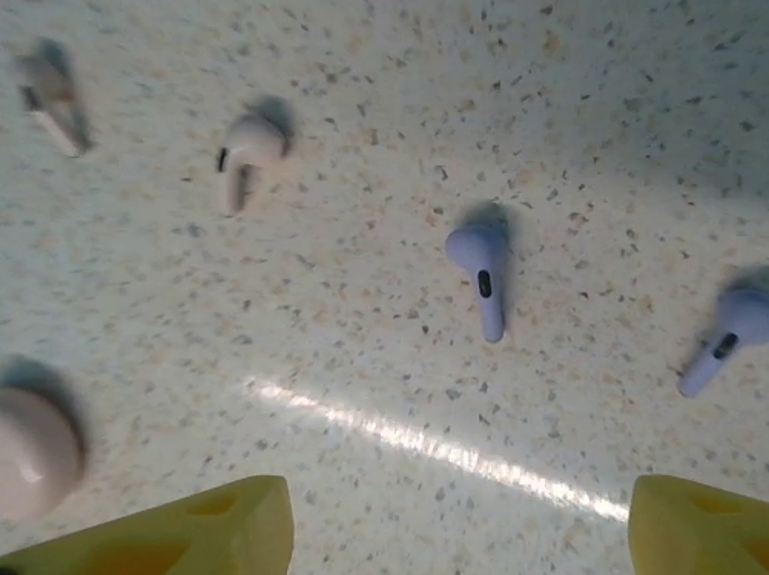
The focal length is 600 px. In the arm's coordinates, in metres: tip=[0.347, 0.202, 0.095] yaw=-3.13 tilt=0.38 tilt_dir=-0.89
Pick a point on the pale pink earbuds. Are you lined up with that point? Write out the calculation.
Pale pink earbuds: pixel (249, 146)
Going straight down, the gripper lands at: (527, 358)
Error right in the picture ~ -0.076 m
Error up in the picture ~ 0.061 m
Picture right, in the arm's axes = (cos(yaw), sin(yaw)) = (cos(-3.13), sin(-3.13)) = (-1.000, -0.012)
Picture up, in the arm's axes = (-sin(yaw), cos(yaw)) = (0.012, -1.000)
Move = error right * picture right + error up * picture up = -0.076 * (-1.000, -0.012) + 0.061 * (0.012, -1.000) = (0.077, -0.060) m
Goal = tip + move = (0.347, 0.202) + (0.077, -0.060) = (0.424, 0.142) m
Length of the move = sqrt(0.077**2 + (-0.060)**2) = 0.098 m
Lined up (within 0.02 m)? 0.098 >= 0.02, so no
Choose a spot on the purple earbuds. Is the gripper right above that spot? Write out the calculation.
Purple earbuds: pixel (482, 269)
Going straight down, the gripper lands at: (527, 358)
Error right in the picture ~ -0.010 m
Error up in the picture ~ 0.027 m
Picture right, in the arm's axes = (cos(yaw), sin(yaw)) = (cos(-3.13), sin(-3.13)) = (-1.000, -0.012)
Picture up, in the arm's axes = (-sin(yaw), cos(yaw)) = (0.012, -1.000)
Move = error right * picture right + error up * picture up = -0.010 * (-1.000, -0.012) + 0.027 * (0.012, -1.000) = (0.010, -0.027) m
Goal = tip + move = (0.347, 0.202) + (0.010, -0.027) = (0.357, 0.175) m
Length of the move = sqrt(0.010**2 + (-0.027)**2) = 0.029 m
Lined up (within 0.02 m)? 0.029 >= 0.02, so no
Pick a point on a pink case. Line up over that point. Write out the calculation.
Pink case: pixel (11, 453)
Going straight down, the gripper lands at: (527, 358)
Error right in the picture ~ -0.175 m
Error up in the picture ~ -0.040 m
Picture right, in the arm's axes = (cos(yaw), sin(yaw)) = (cos(-3.13), sin(-3.13)) = (-1.000, -0.012)
Picture up, in the arm's axes = (-sin(yaw), cos(yaw)) = (0.012, -1.000)
Move = error right * picture right + error up * picture up = -0.175 * (-1.000, -0.012) + (-0.040) * (0.012, -1.000) = (0.175, 0.042) m
Goal = tip + move = (0.347, 0.202) + (0.175, 0.042) = (0.522, 0.244) m
Length of the move = sqrt(0.175**2 + 0.042**2) = 0.180 m
Lined up already (within 0.02 m)? 0.180 >= 0.02, so no
